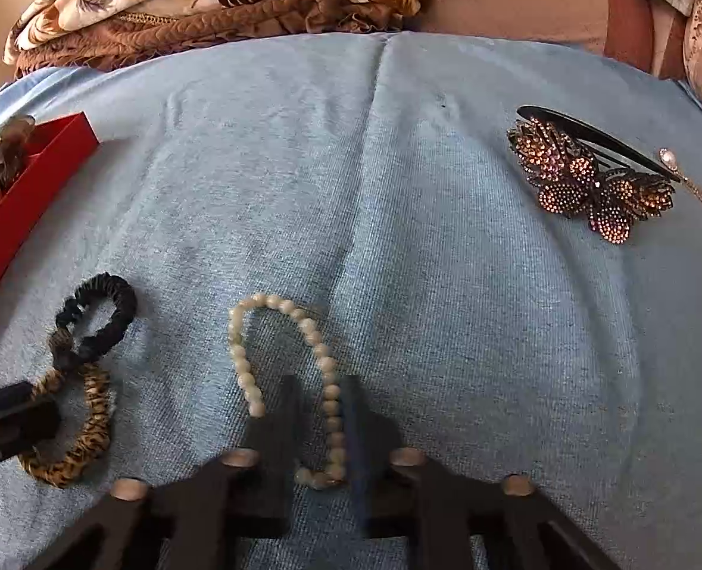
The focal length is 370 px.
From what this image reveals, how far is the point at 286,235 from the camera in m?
0.167

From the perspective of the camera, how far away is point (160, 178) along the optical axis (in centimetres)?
20.3

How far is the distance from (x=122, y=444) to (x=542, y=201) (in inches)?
8.59

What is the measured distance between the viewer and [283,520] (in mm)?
61

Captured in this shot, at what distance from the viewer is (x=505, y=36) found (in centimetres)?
35.1

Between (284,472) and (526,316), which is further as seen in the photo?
(526,316)

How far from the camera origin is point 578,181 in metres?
0.143

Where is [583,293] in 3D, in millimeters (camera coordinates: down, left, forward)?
(3, -103, 138)

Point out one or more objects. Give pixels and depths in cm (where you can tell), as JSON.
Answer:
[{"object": "blue cloth", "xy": [442, 267], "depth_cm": 15.2}, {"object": "thin drop earring", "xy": [692, 184]}, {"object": "jewelled butterfly hair clip", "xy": [590, 184], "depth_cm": 13.9}, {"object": "white pearl bracelet", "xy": [239, 350]}]

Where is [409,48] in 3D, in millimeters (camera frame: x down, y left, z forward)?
(-229, -62, 299)

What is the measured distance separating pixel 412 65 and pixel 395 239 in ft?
0.660

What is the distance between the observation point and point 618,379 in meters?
0.114

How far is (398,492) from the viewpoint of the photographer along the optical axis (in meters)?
0.071

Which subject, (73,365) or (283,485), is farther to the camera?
(73,365)

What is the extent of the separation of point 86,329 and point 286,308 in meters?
0.102

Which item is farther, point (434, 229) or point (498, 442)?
point (434, 229)

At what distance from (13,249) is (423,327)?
10.53 inches

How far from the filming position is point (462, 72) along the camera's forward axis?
26.0cm
